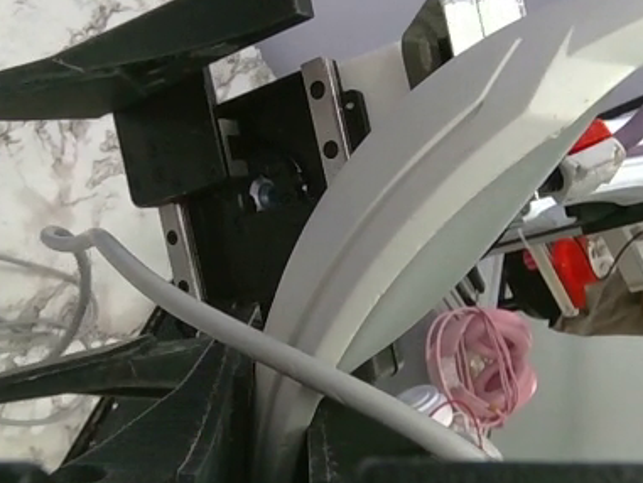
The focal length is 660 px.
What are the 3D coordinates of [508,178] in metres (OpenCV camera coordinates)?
(0.029, -0.010, 0.104)

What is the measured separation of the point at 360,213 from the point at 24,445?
1.493ft

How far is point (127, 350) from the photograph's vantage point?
0.661ft

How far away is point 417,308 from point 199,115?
0.468 ft

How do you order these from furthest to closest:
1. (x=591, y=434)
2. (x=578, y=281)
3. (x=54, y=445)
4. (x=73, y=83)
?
(x=591, y=434) > (x=578, y=281) > (x=54, y=445) > (x=73, y=83)

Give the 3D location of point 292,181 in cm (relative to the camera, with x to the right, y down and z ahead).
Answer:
(-1.0, -2.1, 23.5)

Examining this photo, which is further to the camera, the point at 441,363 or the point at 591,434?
the point at 591,434

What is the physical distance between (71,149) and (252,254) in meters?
0.38

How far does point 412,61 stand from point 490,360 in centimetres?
89.0

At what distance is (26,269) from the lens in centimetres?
50.1

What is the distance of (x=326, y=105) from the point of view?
0.707 ft

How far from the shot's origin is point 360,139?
218mm

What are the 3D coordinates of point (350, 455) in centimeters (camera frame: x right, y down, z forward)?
(0.3, 2.5, 7.8)

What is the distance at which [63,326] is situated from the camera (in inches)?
20.21

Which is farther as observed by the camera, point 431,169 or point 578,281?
point 578,281

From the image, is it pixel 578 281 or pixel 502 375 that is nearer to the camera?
pixel 502 375

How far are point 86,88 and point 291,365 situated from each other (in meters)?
0.15

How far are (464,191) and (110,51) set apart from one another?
0.485 ft

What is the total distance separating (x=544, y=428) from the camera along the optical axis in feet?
8.18

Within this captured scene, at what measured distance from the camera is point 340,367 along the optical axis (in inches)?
4.19

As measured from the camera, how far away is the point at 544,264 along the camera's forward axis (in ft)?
4.82

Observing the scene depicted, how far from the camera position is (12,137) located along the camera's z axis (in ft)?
1.71

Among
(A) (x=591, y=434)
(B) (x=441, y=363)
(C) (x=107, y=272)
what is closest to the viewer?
(C) (x=107, y=272)
